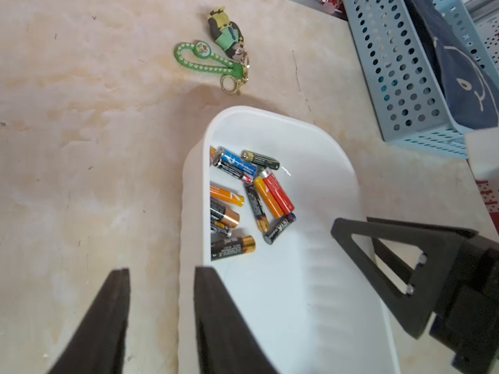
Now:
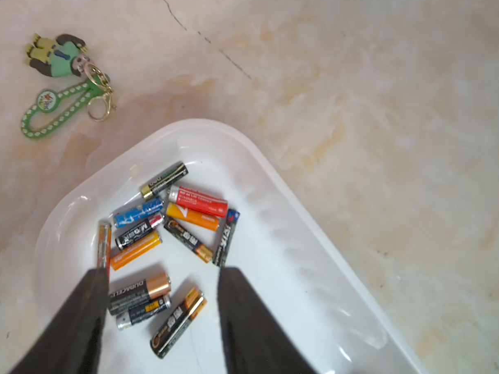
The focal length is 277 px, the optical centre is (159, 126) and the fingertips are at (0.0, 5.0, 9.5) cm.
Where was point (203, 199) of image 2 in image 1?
[281, 193]
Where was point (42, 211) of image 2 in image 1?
[162, 109]
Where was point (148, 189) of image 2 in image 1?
[251, 155]
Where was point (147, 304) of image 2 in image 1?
[216, 220]
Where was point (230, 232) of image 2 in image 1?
[286, 225]
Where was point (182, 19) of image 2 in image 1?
[300, 83]
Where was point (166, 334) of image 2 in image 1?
[219, 247]
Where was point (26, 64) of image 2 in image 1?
[198, 17]
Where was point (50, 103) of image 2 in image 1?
[203, 52]
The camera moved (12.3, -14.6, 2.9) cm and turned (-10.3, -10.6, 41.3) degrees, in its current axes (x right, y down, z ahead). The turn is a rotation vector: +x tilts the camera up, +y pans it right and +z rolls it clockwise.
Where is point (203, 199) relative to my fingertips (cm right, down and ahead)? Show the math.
In image 1: (281, 193)
Lens distortion: small
Corrected for the turn = (281, 193) rotated by (10.3, 10.6, -41.3) degrees = (343, 24)
Parallax in y = 24 - 199 = -175 px
Pixels from centre = 24 - 126 = -102 px
Depth = (focal length * move down - pixels from centre * move ahead) / parallax = (277 * (-14.6) - (-102) * 2.9) / (-175) = (-4044.2 - (-295.8)) / (-175) = -3748.4 / (-175) = 21.4 cm
Right of the camera: about 3.4 cm
Down from the camera: about 5.3 cm
Offset = (right, down, depth) - fingertips = (3.4, 5.3, 21.4) - (0.0, 5.0, 9.5) = (3.4, 0.3, 11.9) cm
Would the fingertips close on that exact spot? no
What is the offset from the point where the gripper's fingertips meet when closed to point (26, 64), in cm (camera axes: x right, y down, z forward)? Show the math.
In image 1: (198, 17)
Lens distortion: small
Corrected for the turn = (198, 17) rotated by (10.3, 10.6, -41.3) degrees = (142, -61)
Parallax in y = -61 - 64 = -125 px
Pixels from centre = -61 - 126 = -187 px
Depth = (focal length * move down - pixels from centre * move ahead) / parallax = (277 * (-14.6) - (-187) * 2.9) / (-125) = (-4044.2 - (-542.3)) / (-125) = -3501.9 / (-125) = 28.0 cm
Right of the camera: about -13.5 cm
Down from the camera: about -5.8 cm
Offset = (right, down, depth) - fingertips = (-13.5, -5.8, 28.0) - (0.0, 5.0, 9.5) = (-13.5, -10.8, 18.5) cm
Would the fingertips close on that exact spot? no
